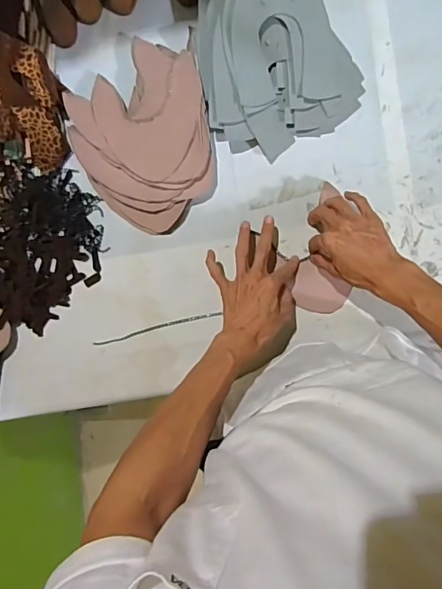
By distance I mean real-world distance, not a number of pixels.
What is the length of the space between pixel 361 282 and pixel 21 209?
52.0 cm

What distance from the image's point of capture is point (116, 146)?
0.664m

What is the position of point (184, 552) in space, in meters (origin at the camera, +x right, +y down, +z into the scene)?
(-0.023, 0.162, 0.282)

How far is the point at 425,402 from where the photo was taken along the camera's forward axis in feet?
1.194

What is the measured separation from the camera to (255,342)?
55.5 cm

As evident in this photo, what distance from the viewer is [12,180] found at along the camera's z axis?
70.6 cm

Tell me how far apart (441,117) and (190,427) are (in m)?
0.545

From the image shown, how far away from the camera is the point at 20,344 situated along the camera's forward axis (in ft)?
2.400

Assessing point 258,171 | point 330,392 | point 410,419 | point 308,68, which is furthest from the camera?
point 258,171

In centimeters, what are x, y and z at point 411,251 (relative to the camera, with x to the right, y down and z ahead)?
(27.6, -6.2, 63.6)

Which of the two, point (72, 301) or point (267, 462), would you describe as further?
point (72, 301)

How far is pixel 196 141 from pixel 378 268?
313 mm

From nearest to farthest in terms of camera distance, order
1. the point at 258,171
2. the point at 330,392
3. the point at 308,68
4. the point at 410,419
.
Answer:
the point at 410,419
the point at 330,392
the point at 308,68
the point at 258,171

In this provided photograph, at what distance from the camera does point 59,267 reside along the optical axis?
0.712 metres

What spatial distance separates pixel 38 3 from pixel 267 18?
1.089ft

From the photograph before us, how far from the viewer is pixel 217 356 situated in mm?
524

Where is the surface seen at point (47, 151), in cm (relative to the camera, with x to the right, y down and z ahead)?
(-25.8, -21.4, 68.4)

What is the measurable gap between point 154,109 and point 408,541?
0.609 m

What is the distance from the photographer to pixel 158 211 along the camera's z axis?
2.198 feet

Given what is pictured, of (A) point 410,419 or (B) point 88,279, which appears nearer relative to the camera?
(A) point 410,419

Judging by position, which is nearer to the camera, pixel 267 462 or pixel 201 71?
pixel 267 462

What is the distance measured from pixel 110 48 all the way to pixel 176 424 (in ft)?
1.899

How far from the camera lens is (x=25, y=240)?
70.8 centimetres
